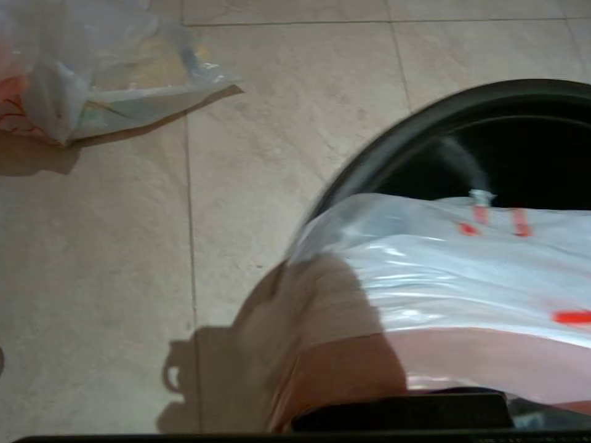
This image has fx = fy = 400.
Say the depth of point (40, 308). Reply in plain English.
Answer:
The estimated depth of point (40, 308) from the camera is 45.9 cm.
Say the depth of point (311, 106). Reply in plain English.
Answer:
The estimated depth of point (311, 106) from the camera is 56.5 cm.
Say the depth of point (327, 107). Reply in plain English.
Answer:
The estimated depth of point (327, 107) from the camera is 56.6 cm.
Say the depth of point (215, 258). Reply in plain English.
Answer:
The estimated depth of point (215, 258) from the camera is 48.6 cm.
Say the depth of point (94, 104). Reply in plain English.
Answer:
The estimated depth of point (94, 104) from the camera is 47.7 cm.
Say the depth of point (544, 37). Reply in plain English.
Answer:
The estimated depth of point (544, 37) from the camera is 64.5 cm.
